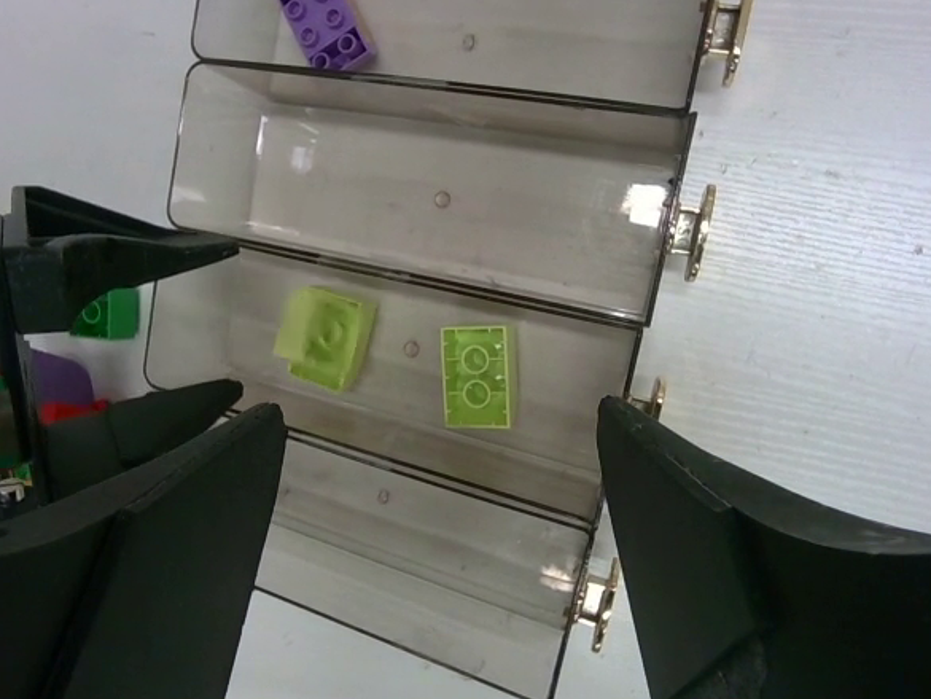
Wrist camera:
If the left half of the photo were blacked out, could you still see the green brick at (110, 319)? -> no
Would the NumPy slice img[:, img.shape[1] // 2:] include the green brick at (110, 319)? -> no
